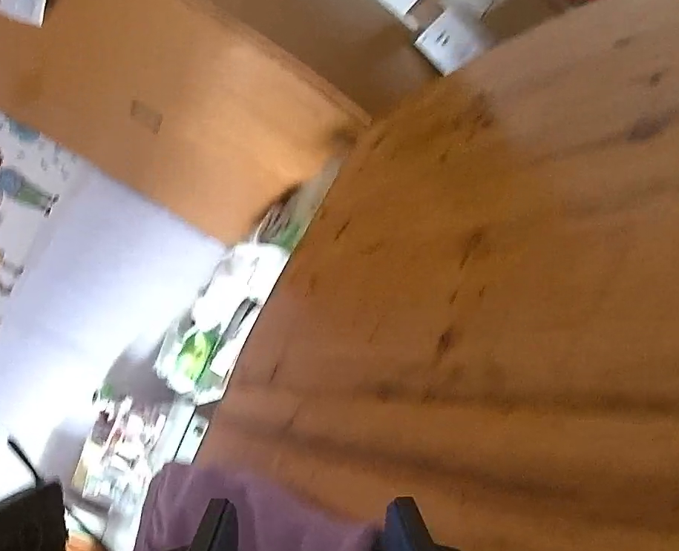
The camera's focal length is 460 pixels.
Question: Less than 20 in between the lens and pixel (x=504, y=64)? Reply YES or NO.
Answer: YES.

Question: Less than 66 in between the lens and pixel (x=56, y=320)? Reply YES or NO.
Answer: YES.

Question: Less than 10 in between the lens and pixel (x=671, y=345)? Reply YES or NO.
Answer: YES.

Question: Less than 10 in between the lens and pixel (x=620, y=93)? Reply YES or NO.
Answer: YES.

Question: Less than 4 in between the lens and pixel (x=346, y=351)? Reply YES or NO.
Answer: NO.

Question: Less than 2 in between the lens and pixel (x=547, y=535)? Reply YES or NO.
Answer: NO.

